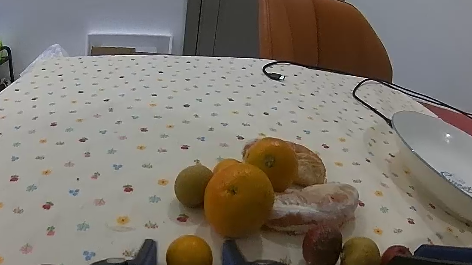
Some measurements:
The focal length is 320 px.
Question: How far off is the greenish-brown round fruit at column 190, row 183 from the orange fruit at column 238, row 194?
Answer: Straight line: 0.039 metres.

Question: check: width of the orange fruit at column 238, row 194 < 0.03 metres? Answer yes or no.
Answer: no

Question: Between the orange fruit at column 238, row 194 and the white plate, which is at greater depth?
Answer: The white plate is further away.

